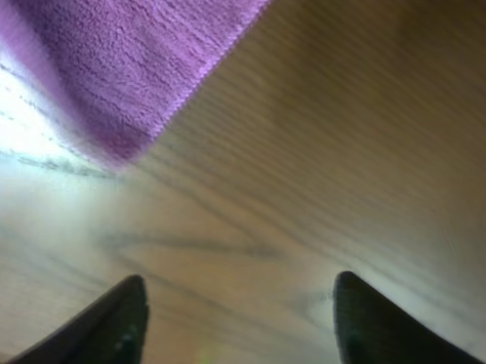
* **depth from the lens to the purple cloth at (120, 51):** 14.9 centimetres
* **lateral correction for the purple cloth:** left
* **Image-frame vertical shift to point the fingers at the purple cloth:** up
